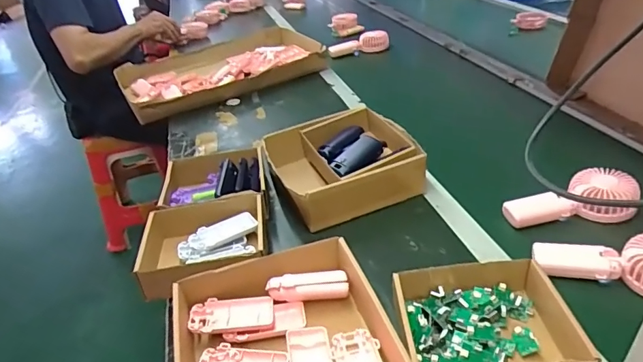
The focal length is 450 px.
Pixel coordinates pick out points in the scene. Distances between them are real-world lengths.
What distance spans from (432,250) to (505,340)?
159mm

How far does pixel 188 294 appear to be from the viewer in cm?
52.2

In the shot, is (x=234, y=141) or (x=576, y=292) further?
(x=234, y=141)

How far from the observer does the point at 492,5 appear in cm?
148.3

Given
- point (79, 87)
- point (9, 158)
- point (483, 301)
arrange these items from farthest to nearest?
1. point (9, 158)
2. point (79, 87)
3. point (483, 301)

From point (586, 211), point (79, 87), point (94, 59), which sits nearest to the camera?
point (586, 211)

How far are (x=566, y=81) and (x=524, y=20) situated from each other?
498mm

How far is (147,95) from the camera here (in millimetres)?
1066

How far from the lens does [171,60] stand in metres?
1.18

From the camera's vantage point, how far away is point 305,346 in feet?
1.62

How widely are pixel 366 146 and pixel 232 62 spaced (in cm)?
59.7

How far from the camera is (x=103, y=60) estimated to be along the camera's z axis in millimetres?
1226

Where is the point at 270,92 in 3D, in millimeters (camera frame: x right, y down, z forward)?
(-124, -214, 1084)

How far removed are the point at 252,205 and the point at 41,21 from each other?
0.94 m

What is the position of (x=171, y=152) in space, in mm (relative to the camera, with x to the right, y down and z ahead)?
(-307, -59, 916)

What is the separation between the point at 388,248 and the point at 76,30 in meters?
0.99

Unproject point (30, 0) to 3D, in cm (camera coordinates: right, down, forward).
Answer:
(-73.9, -46.0, 113.0)

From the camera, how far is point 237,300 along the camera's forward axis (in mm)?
539

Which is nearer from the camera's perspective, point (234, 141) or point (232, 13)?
point (234, 141)

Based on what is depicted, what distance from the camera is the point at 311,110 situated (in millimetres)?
999

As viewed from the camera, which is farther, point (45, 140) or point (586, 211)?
point (45, 140)

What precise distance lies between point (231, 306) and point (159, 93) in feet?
2.29

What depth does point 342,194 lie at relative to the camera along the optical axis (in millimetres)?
655
